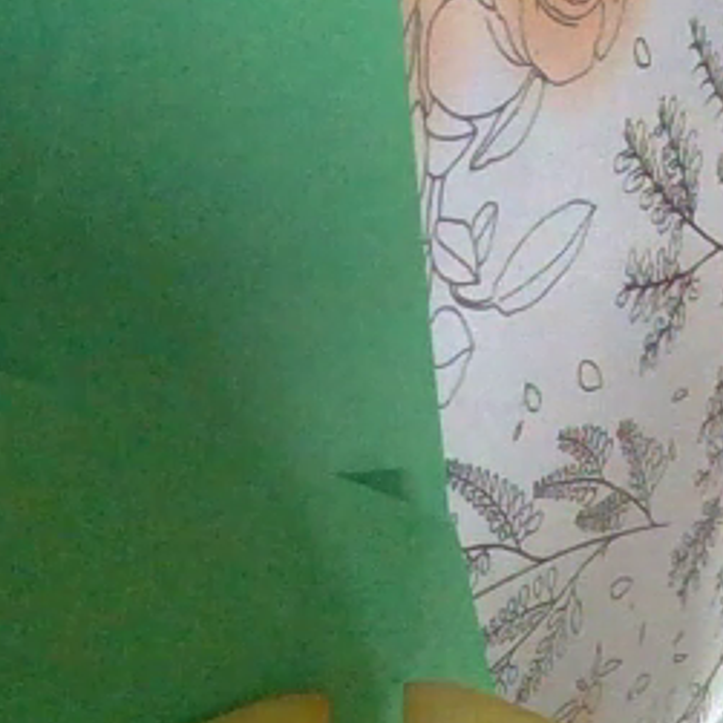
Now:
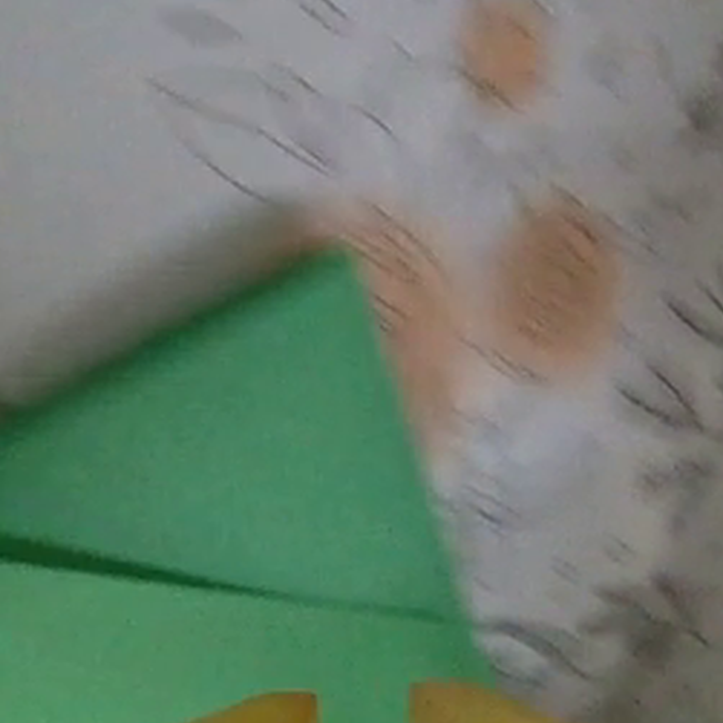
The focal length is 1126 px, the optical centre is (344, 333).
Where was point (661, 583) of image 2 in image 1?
[622, 430]
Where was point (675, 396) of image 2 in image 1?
[678, 170]
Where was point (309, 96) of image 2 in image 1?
out of view
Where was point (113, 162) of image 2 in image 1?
out of view
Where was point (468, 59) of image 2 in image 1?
out of view
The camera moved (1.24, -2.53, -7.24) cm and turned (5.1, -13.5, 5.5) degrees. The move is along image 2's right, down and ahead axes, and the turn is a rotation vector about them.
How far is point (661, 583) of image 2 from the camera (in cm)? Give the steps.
In image 1: (622, 430)
Lens distortion: small
Corrected for the turn = (622, 430) rotated by (-5.1, 13.5, -5.5) degrees = (946, 503)
Disparity in x = 946 - 661 = 285 px
Pixels from centre = 946 - 344 = 602 px
Depth = (focal length · move right - pixels from centre · move ahead) / disparity = (1126 · 1.24 - 602 · (-7.24)) / 285 = (1396.24 - (-4358.48)) / 285 = 5754.72 / 285 = 20.2 cm
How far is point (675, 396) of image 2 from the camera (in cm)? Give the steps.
In image 1: (678, 170)
Lens distortion: small
Corrected for the turn = (678, 170) rotated by (-5.1, 13.5, -5.5) degrees = (974, 212)
Disparity in x = 974 - 675 = 299 px
Pixels from centre = 974 - 344 = 630 px
Depth = (focal length · move right - pixels from centre · move ahead) / disparity = (1126 · 1.24 - 630 · (-7.24)) / 299 = (1396.24 - (-4561.2)) / 299 = 5957.44 / 299 = 19.9 cm
